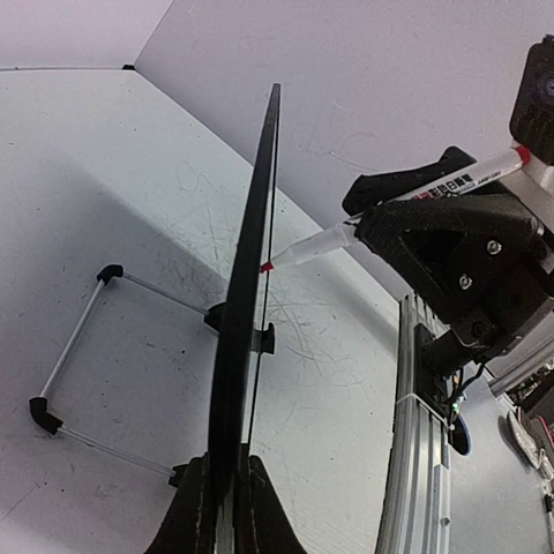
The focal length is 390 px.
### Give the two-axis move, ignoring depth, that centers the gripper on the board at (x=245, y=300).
0.3 cm to the right / 4.5 cm up.

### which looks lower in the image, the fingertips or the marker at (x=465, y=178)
The fingertips.

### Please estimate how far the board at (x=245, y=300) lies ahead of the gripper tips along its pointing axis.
1.1 cm.

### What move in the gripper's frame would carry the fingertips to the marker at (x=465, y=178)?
9.8 cm to the right / 6.1 cm up / 8.2 cm forward.

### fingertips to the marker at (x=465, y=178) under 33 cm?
Yes.

